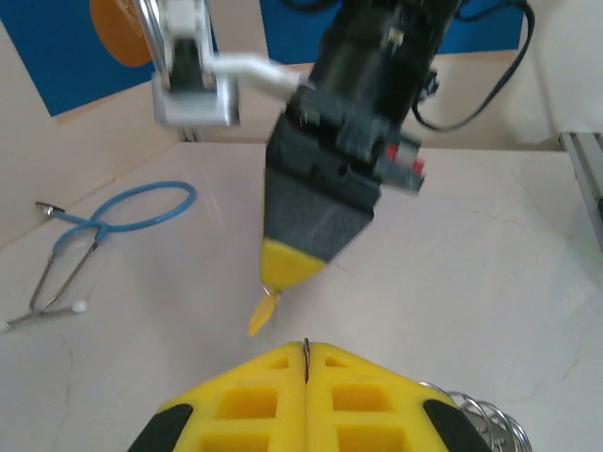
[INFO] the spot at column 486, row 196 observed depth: 44.8 cm
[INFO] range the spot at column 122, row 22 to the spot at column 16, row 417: 67.6 cm
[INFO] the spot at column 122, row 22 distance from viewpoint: 68.7 cm
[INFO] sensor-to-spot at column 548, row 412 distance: 23.0 cm
